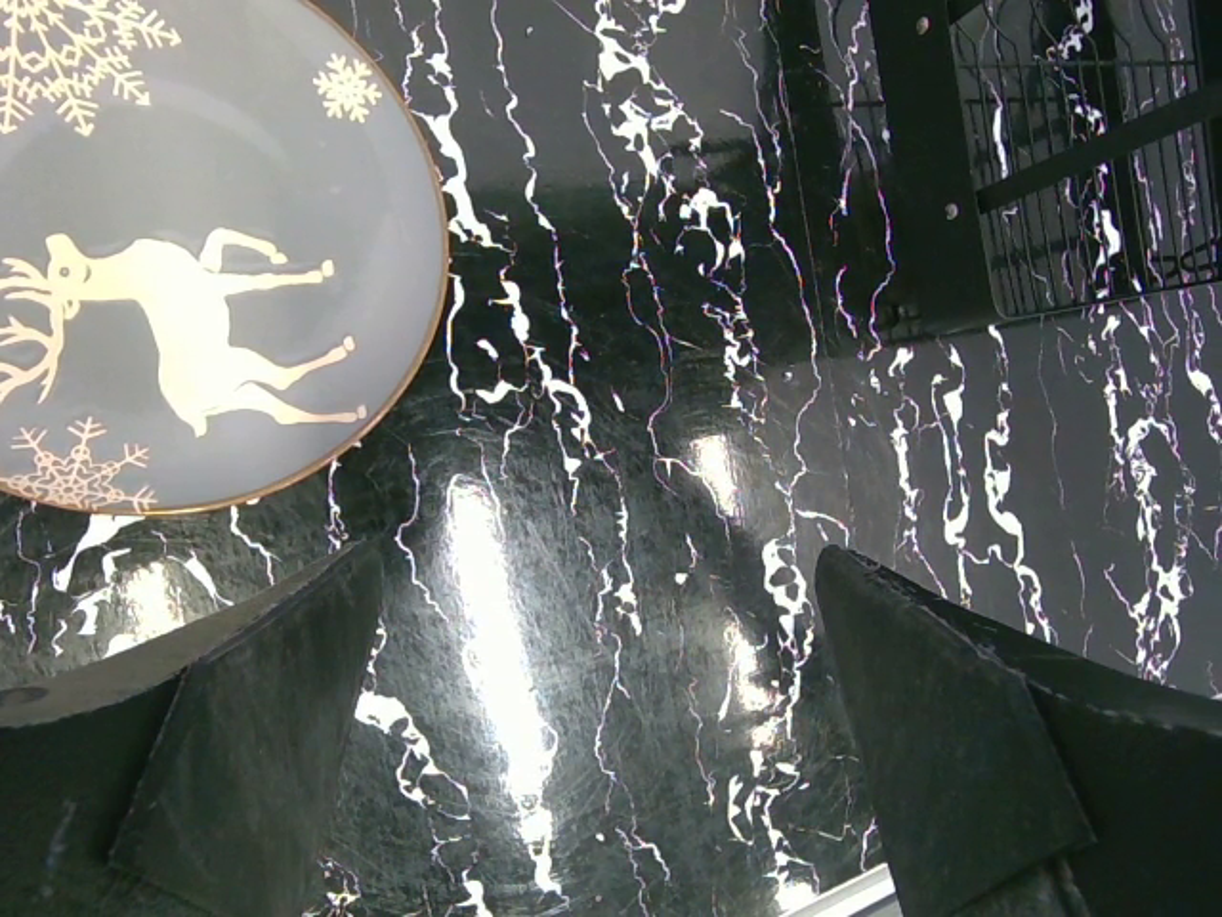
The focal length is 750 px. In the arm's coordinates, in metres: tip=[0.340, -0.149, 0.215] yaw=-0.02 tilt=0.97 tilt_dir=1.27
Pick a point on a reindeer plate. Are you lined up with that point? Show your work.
Reindeer plate: at (222, 228)
Where the gripper would land if lowered vertically: (436, 527)
Gap right in the picture ≈ -0.090 m
Gap up in the picture ≈ 0.117 m
Picture right, in the arm's axes = (cos(yaw), sin(yaw)) = (cos(-0.02), sin(-0.02)) = (1.000, -0.020)
Picture up, in the arm's axes = (-sin(yaw), cos(yaw)) = (0.020, 1.000)
Move = gap right * picture right + gap up * picture up = -0.090 * (1.000, -0.020) + 0.117 * (0.020, 1.000) = (-0.088, 0.119) m
Target = tip + move = (0.340, -0.149) + (-0.088, 0.119) = (0.252, -0.030) m
Distance to move = sqrt((-0.088)^2 + 0.119^2) = 0.148 m
Lined up (within 0.02 m)? 0.148 >= 0.02, so no
